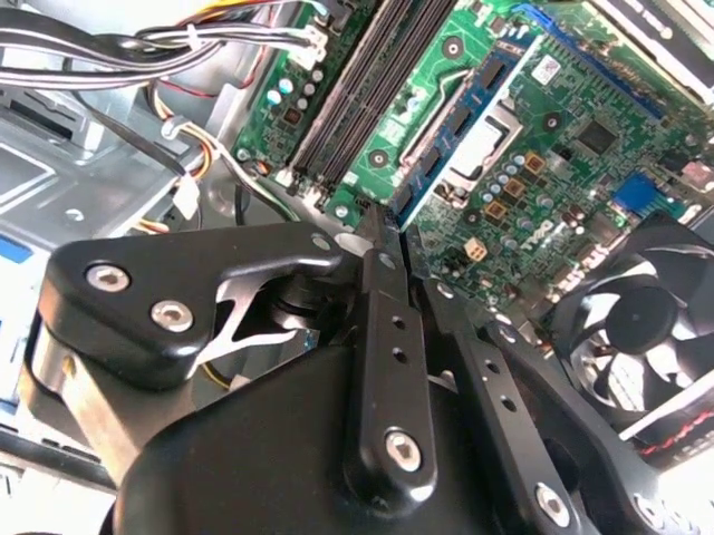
The motherboard seen at (558, 166) is less than 50 cm from camera, true? Format: JSON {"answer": true}
How long would a straight line from the motherboard seen at (558, 166) to the black fan seen at (636, 334) be? Give it in centimeters. Format: JSON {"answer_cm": 11.6}
Tell me: the black fan seen at (636, 334) or the spot at pixel (495, 246), which is nearer the camera? Format: JSON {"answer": "black fan seen at (636, 334)"}
I'd like the distance from the camera to the spot at pixel (22, 73). Give it in centimeters. Format: JSON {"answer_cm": 16.9}
What's the range from the camera to the spot at pixel (115, 256)? Give it in centimeters. Format: JSON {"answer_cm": 7.9}
